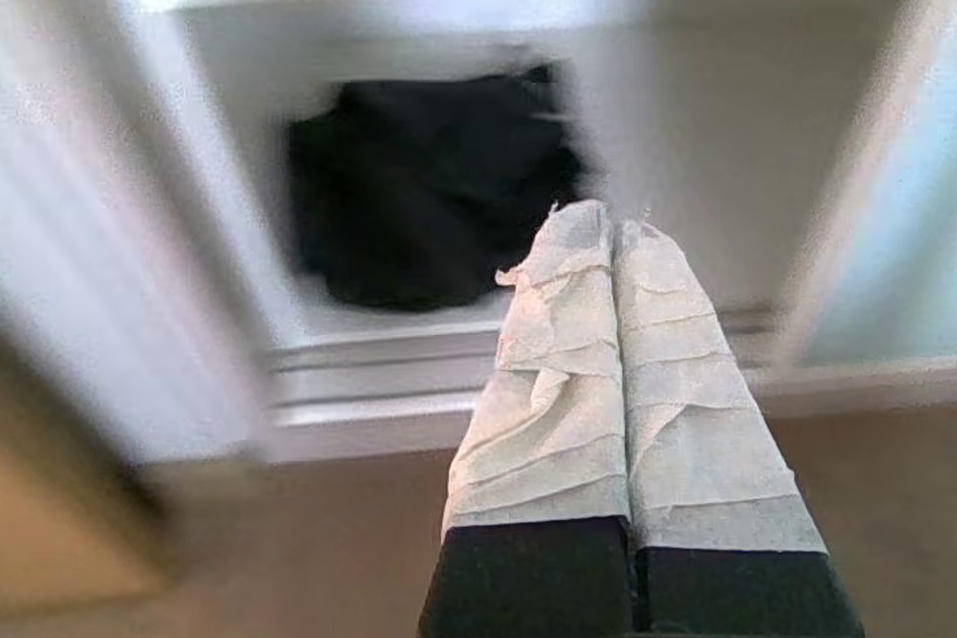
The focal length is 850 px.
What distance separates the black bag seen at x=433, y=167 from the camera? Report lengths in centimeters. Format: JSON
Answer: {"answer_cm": 88.6}
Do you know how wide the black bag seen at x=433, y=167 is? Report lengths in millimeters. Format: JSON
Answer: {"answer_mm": 331}
